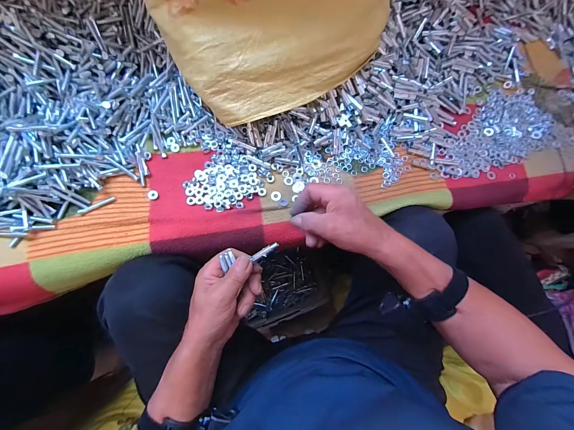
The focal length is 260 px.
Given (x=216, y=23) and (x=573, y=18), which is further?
(x=573, y=18)

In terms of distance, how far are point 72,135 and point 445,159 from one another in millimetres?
648

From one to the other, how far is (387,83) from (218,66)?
1.008ft

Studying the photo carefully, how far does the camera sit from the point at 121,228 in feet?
1.366

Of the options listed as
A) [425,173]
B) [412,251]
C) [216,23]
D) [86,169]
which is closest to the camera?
[412,251]

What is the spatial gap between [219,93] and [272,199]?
185mm

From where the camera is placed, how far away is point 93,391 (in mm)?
707

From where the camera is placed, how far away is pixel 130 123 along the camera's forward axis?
445mm

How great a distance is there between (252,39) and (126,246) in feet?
1.189

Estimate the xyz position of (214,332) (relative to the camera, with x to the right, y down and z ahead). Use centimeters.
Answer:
(-9.0, 14.6, 32.5)

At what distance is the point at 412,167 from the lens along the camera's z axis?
1.616 ft

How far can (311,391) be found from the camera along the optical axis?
0.325 metres

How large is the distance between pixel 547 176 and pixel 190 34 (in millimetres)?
715

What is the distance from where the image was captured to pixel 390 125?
0.505 metres

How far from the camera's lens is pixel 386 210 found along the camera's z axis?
0.460 m

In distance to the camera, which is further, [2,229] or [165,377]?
[2,229]

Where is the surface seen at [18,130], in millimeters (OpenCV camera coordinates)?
(-389, -122, 380)

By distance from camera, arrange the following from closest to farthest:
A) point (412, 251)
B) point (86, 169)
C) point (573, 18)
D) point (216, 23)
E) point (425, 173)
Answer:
1. point (412, 251)
2. point (216, 23)
3. point (86, 169)
4. point (425, 173)
5. point (573, 18)

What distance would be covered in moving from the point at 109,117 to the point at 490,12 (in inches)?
31.11

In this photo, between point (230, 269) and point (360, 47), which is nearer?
point (230, 269)

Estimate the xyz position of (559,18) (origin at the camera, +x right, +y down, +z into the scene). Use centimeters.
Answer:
(61.0, -44.1, 58.7)

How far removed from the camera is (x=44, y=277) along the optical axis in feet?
1.306

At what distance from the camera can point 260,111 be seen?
408 mm
